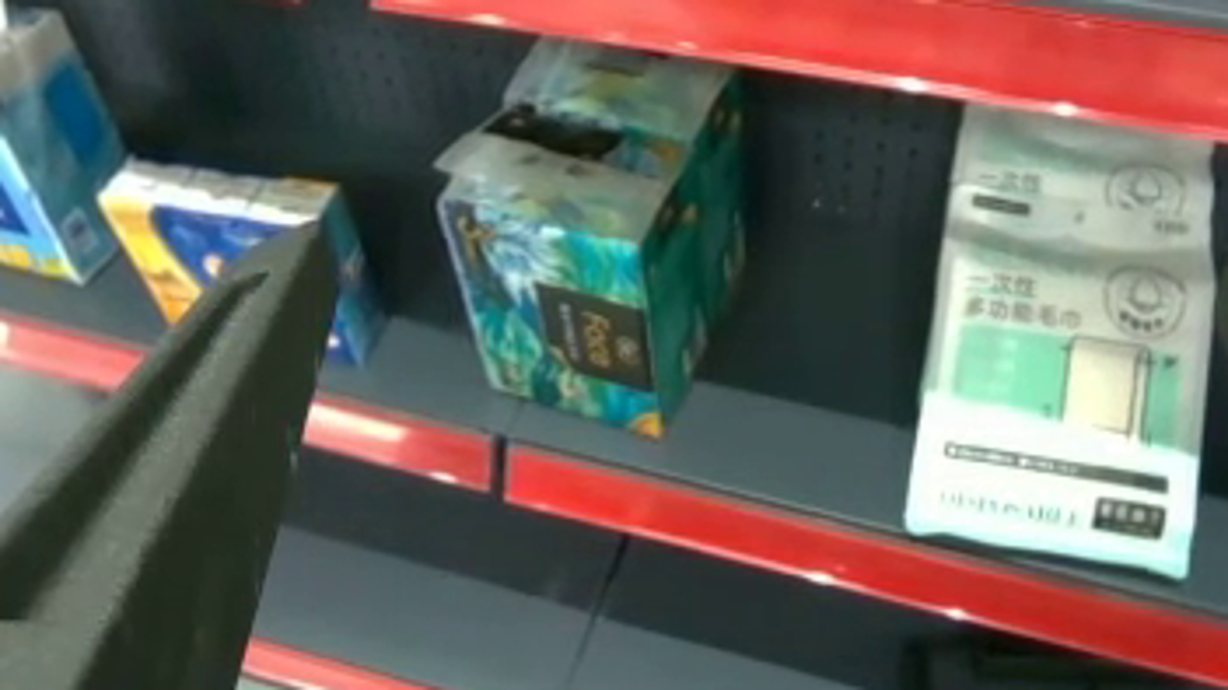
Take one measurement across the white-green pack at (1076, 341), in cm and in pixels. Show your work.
Actual span: about 16.7 cm
Edges: (935, 322), (1209, 360)
Span in pixels = sqrt((1209 - 935)^2 + (360 - 322)^2) = 277 px
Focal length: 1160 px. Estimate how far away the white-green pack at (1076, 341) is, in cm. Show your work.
Distance from the camera = focal length * actual span / span in pixels = 1160 * 16.7 / 277 = 69.9 cm
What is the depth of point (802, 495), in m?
0.735
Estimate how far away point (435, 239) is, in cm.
87.4
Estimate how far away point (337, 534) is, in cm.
109.2
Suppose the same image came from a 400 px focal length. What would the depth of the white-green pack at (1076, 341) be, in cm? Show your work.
Distance from the camera = focal length * actual span / span in pixels = 400 * 16.7 / 277 = 24.1 cm
